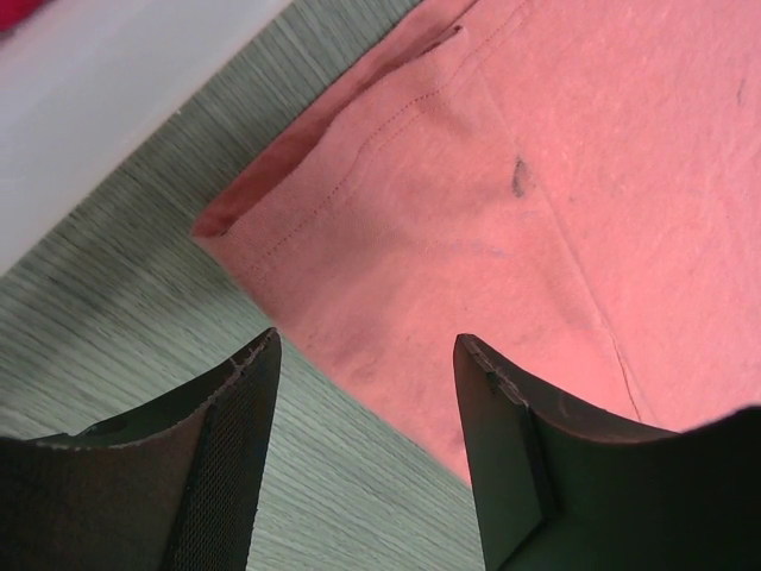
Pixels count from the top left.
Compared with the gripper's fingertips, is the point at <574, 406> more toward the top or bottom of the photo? Bottom
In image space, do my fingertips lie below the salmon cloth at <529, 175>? Yes
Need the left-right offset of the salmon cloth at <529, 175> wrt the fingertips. Right 0.07 m
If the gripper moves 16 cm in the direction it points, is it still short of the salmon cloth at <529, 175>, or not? No
